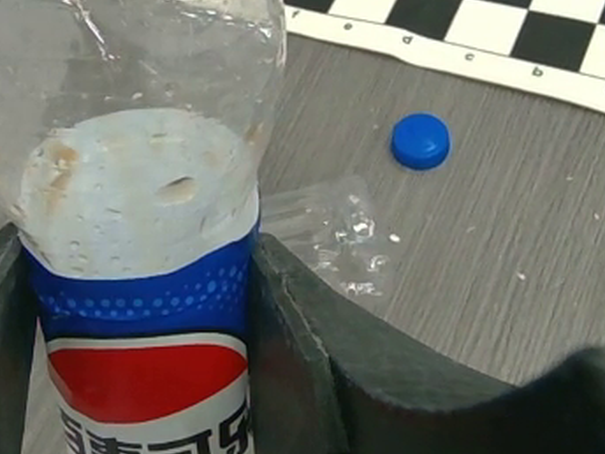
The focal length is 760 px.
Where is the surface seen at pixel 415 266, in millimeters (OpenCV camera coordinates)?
(55, 19, 410)

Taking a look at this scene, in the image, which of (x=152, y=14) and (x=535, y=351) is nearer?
(x=152, y=14)

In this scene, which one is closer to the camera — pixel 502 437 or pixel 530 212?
pixel 502 437

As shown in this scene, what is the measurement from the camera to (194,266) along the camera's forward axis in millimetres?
120

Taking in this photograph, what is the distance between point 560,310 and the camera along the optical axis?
394mm

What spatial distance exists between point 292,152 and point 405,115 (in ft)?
0.22

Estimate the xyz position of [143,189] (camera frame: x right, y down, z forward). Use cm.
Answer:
(-2.4, -0.6, 11.1)

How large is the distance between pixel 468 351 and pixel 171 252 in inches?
11.54

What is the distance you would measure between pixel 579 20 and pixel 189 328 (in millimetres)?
407

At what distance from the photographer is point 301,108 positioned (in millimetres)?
458

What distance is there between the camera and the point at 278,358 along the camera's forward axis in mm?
105

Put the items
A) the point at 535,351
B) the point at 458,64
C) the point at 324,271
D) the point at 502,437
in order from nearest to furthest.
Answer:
the point at 502,437, the point at 535,351, the point at 324,271, the point at 458,64

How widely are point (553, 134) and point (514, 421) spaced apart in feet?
1.34

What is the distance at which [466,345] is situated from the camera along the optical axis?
1.279ft

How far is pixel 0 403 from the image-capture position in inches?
4.25

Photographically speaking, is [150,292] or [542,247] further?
[542,247]

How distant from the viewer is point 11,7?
98mm

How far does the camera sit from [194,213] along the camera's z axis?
11.6 cm

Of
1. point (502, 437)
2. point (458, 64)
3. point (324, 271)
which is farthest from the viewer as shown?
point (458, 64)

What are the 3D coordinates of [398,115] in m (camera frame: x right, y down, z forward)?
(0.053, -0.065, 0.450)

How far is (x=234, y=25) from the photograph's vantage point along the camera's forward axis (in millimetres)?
111

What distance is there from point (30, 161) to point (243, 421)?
0.202 feet

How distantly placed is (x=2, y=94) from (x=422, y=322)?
1.037 feet
